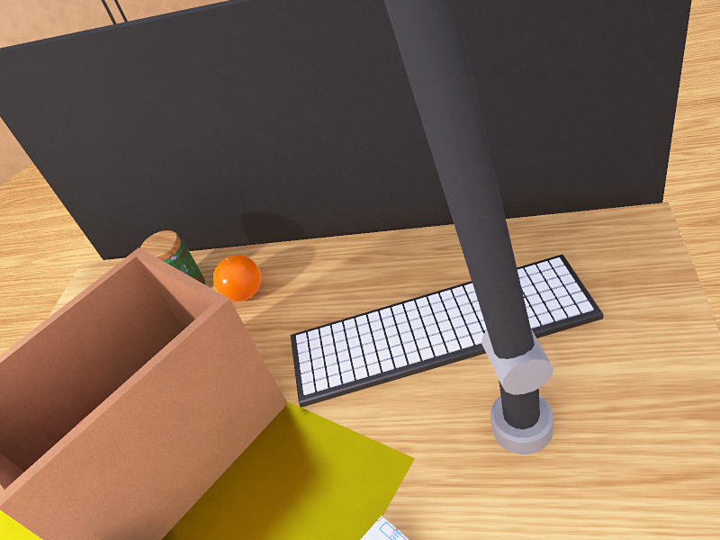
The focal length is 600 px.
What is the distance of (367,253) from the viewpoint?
1036 millimetres

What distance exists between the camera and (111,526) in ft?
2.22

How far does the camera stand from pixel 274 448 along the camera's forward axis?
799mm

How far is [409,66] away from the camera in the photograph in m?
0.40

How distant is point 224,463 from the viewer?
0.79 m

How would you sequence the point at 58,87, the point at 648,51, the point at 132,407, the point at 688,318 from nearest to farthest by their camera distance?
the point at 132,407 < the point at 688,318 < the point at 648,51 < the point at 58,87

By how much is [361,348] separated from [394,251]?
21.9cm

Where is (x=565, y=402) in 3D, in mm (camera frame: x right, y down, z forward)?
(257, 166, 750)

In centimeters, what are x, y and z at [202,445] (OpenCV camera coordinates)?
(-19.5, 21.7, 74.4)

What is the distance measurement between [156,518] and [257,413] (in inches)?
6.81

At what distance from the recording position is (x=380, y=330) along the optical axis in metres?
0.88

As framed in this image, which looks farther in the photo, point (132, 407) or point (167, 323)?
point (167, 323)

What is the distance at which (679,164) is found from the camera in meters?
2.11

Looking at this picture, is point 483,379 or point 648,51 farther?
point 648,51

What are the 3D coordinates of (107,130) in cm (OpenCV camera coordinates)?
(-44.3, -24.6, 105.5)

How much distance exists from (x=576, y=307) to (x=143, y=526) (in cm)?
62.2

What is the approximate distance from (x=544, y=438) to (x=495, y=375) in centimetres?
12.3

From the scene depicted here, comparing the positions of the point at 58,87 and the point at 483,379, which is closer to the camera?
the point at 483,379

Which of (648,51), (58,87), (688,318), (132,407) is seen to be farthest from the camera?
(58,87)

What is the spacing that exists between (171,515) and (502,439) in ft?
1.36

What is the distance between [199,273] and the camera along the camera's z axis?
105.2cm

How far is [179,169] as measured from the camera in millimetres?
1100

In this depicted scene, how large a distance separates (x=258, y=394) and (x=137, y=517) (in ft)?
0.66
